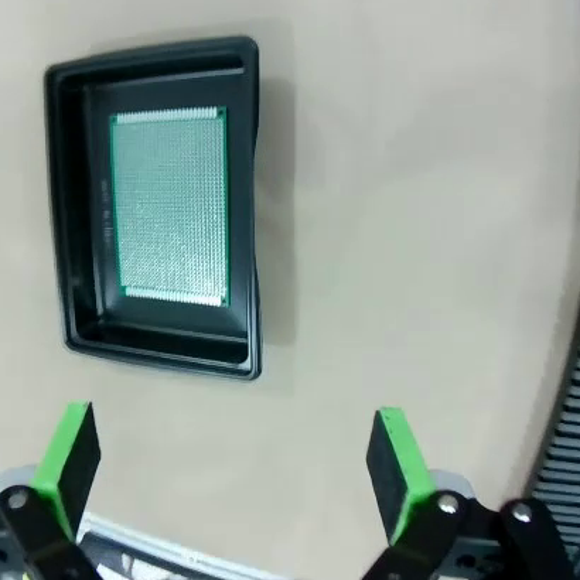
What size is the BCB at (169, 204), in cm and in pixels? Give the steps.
True span ≈ 12.1 cm
Opposite edges: (169, 109), (169, 300)
Span in pixels = 300 − 109 = 191 px
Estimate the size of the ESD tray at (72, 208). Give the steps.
True span ≈ 18.9 cm
Opposite edges: (151, 46), (153, 364)
Span in pixels = √((153 − 151)² + (364 − 46)²) = 318 px
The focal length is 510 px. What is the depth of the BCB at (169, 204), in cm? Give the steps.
Distance from the camera = focal length × true span ÷ span in pixels = 510 × 12.1 ÷ 191 = 32.3 cm
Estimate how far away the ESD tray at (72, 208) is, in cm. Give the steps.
Distance from the camera = focal length × true span ÷ span in pixels = 510 × 18.9 ÷ 318 = 30.3 cm
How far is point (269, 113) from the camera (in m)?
0.274
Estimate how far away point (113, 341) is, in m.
0.325
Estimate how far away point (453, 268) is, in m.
0.255
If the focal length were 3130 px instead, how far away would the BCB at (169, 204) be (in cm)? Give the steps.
Distance from the camera = focal length × true span ÷ span in pixels = 3130 × 12.1 ÷ 191 = 198.3 cm
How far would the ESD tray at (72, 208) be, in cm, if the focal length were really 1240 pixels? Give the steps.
Distance from the camera = focal length × true span ÷ span in pixels = 1240 × 18.9 ÷ 318 = 73.7 cm
